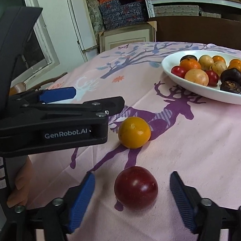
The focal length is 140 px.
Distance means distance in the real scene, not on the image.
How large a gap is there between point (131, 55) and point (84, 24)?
1.195 meters

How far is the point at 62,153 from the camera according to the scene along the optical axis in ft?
0.640

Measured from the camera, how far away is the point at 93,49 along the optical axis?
4.791 feet

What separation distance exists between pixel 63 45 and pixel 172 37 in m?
1.006

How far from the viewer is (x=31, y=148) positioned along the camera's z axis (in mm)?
72

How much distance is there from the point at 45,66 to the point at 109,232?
1.455 meters

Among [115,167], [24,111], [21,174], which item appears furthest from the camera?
[115,167]

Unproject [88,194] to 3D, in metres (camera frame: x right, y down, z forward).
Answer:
(-0.026, 0.056, 0.097)

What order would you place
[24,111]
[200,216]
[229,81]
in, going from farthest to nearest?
[229,81] → [24,111] → [200,216]

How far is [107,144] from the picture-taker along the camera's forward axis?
7.37 inches

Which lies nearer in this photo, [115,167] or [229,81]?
[115,167]

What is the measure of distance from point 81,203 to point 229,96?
0.697 feet

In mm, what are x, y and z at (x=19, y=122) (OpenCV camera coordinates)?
(-61, -1, 69)

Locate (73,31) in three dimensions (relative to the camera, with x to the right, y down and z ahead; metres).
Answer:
(-0.501, -0.921, 1.202)

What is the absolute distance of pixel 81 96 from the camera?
1.062 feet

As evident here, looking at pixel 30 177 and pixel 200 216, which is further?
pixel 30 177

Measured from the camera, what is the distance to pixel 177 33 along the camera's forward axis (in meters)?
0.955

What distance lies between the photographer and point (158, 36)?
106.5 cm

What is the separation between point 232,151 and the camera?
125 millimetres

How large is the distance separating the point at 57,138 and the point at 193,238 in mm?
130

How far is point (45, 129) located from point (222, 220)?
0.117 meters

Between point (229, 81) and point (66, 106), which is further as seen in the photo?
point (229, 81)

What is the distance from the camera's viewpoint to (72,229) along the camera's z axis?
5.8 cm
